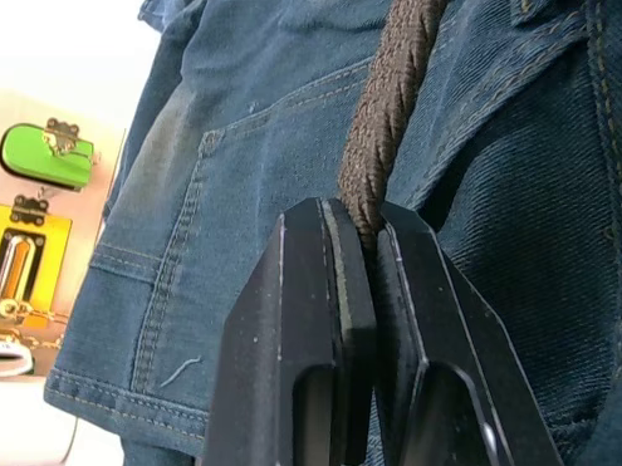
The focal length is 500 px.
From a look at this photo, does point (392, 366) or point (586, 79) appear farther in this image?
point (586, 79)

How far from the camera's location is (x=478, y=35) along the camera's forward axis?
0.425 ft

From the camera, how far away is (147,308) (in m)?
0.23

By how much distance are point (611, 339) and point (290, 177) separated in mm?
129

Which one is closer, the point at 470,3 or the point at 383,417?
the point at 383,417

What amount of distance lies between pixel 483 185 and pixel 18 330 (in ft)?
1.50

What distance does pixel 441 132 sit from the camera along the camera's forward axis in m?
0.13

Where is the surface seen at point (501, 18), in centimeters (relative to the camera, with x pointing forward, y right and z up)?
(12.6, 5.0, 5.6)

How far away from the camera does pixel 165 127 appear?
282 mm

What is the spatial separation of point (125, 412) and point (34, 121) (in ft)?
1.16

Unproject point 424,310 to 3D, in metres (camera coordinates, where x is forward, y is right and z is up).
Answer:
(0.063, 0.014, -0.010)

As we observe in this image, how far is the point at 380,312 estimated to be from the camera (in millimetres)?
69

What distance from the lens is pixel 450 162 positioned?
0.400ft

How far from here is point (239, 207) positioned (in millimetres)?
223

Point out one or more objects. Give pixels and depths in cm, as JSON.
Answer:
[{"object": "belt", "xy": [410, 47], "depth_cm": 7.7}]

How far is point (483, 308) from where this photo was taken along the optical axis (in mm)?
66

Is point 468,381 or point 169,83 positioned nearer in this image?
point 468,381
